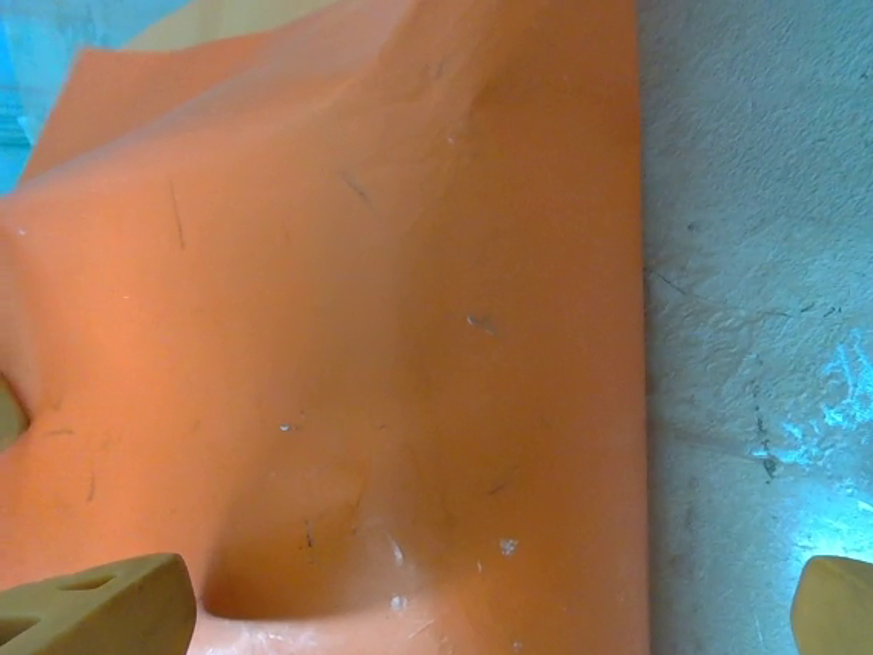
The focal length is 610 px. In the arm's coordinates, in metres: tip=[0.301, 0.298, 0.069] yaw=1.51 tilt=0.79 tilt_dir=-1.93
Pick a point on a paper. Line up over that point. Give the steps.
Paper: at (338, 308)
Going straight down, the gripper lands at: (492, 583)
Error right in the image ≈ -0.017 m
Error up in the image ≈ 0.043 m
Image right, in the arm's axes = (cos(yaw), sin(yaw)) = (cos(1.51), sin(1.51)) = (0.061, 0.998)
Image up, in the arm's axes = (-sin(yaw), cos(yaw)) = (-0.998, 0.061)
Move = error right * image right + error up * image up = -0.017 * (0.061, 0.998) + 0.043 * (-0.998, 0.061) = (-0.044, -0.014) m
Goal = tip + move = (0.301, 0.298) + (-0.044, -0.014) = (0.257, 0.284) m
Distance to move = sqrt((-0.044)^2 + (-0.014)^2) = 0.046 m
Already lined up (within 0.02 m)? 0.046 >= 0.02, so no
